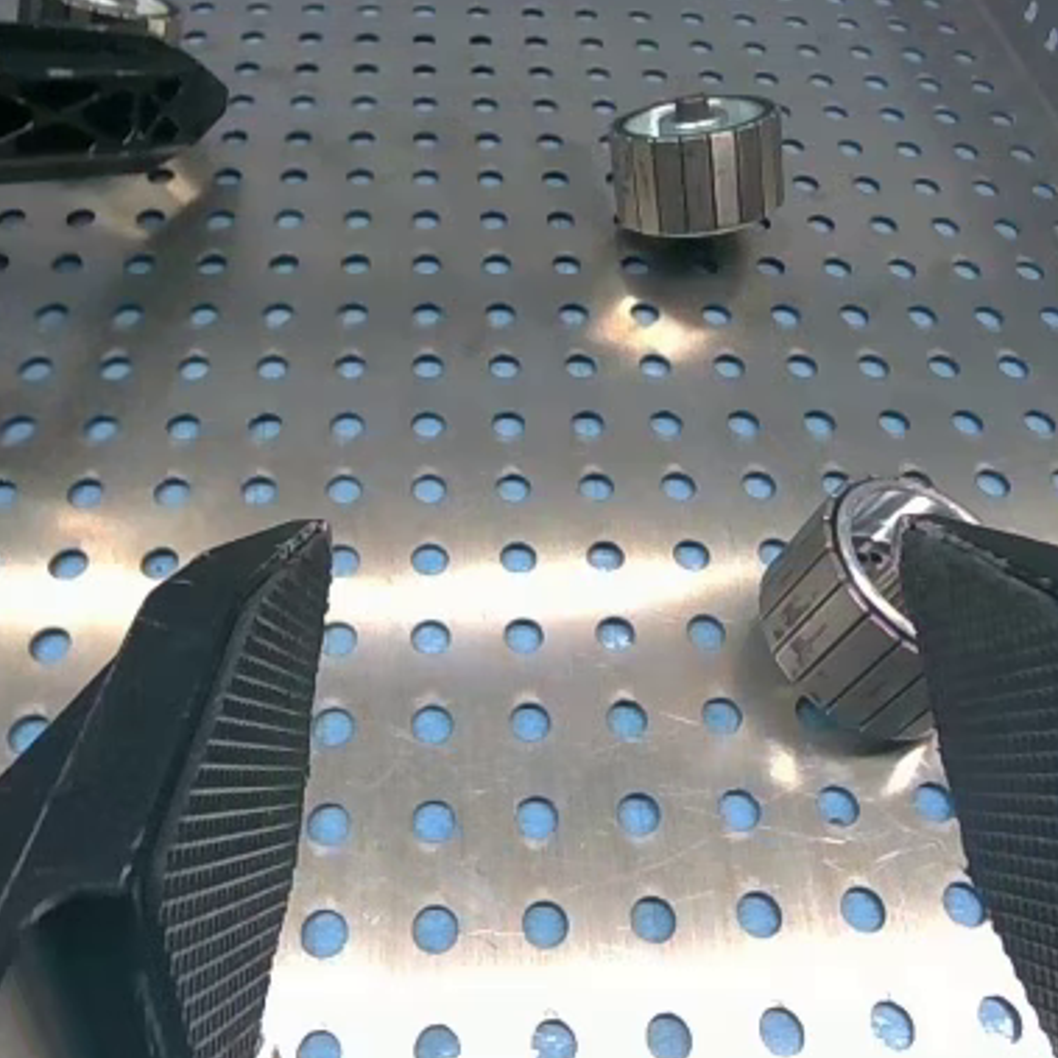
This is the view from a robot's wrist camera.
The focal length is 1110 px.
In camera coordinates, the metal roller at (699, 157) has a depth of 9 inches.
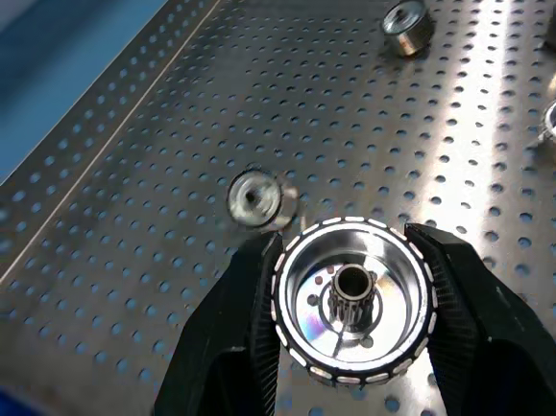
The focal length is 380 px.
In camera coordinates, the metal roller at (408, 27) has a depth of 13 inches.
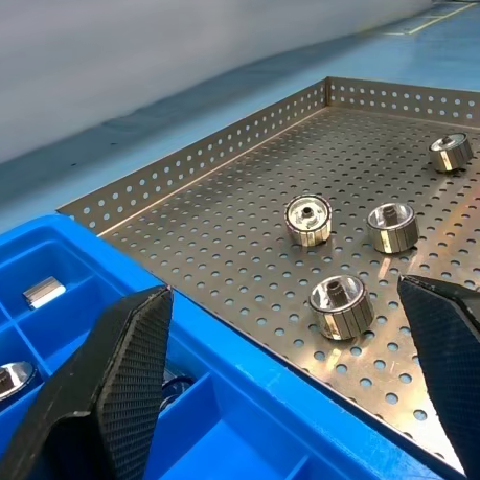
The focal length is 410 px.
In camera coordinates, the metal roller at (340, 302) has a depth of 10 inches.
